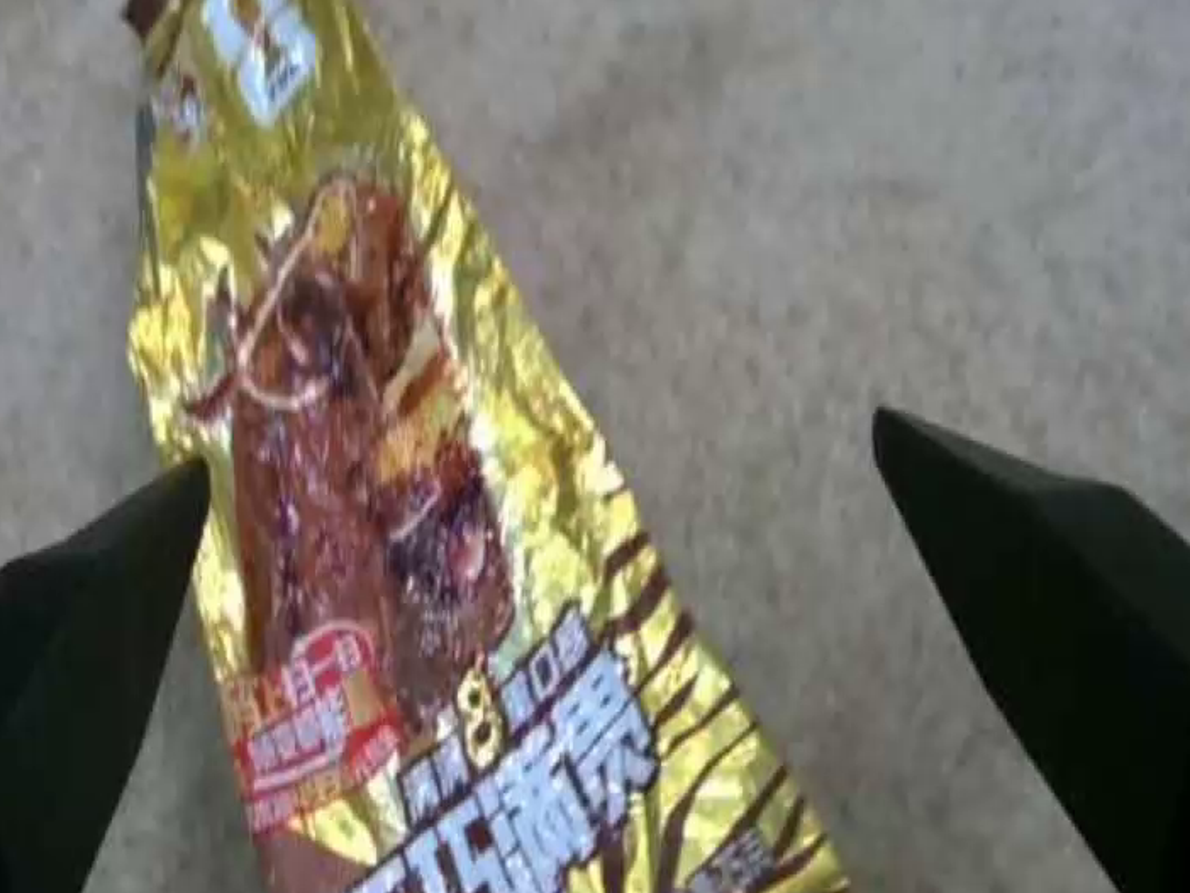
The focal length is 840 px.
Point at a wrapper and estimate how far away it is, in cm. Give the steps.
Location: (360, 405)
Edges: (197, 606), (577, 393)
Size in the image = √((577 − 197)² + (606 − 393)²) = 436 px
True size ≈ 7.3 cm
Distance from the camera = focal length × true size / size in the image = 840 × 7.3 / 436 = 14.1 cm
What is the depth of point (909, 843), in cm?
13.4
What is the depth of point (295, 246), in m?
0.169
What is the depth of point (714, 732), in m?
0.131
